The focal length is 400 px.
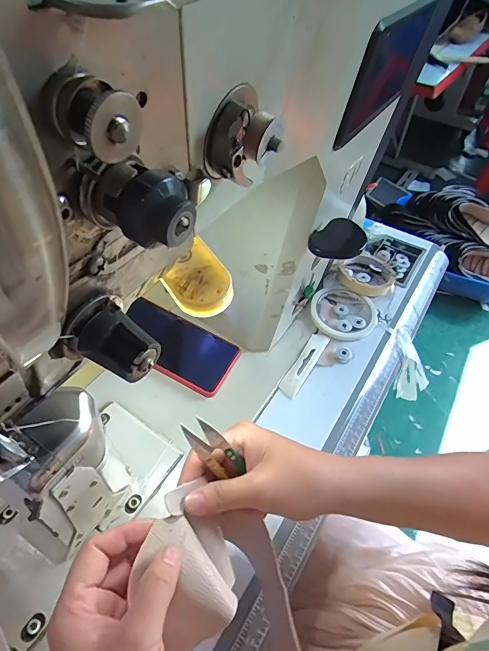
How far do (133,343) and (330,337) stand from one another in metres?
0.43

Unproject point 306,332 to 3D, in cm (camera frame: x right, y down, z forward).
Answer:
(8.7, 0.9, 55.7)

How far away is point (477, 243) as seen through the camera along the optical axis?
143.9 centimetres

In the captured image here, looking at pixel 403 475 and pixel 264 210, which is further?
pixel 264 210

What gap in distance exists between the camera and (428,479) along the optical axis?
322 mm

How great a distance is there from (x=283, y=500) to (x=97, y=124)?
24.9cm

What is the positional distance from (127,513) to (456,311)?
5.133 ft

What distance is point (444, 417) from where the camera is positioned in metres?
1.32

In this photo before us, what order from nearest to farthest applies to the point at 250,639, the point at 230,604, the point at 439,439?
1. the point at 230,604
2. the point at 250,639
3. the point at 439,439

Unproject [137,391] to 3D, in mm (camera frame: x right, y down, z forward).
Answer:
(-124, 76, 472)

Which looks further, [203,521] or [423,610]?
[423,610]

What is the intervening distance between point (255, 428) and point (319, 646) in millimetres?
331

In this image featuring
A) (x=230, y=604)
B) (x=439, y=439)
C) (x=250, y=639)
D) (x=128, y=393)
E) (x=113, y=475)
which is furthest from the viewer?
(x=439, y=439)

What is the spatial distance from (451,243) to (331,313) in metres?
1.18

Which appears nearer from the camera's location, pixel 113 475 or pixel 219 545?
pixel 219 545

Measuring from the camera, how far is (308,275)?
46.9 centimetres

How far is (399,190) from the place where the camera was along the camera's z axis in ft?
6.90

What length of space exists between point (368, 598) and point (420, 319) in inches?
14.61

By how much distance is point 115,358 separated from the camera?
0.15 meters

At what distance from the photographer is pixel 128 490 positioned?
0.40 meters

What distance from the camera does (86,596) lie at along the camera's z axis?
0.746 ft

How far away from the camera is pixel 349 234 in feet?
1.23

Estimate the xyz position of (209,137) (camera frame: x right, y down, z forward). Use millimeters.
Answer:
(-14, -76, 160)
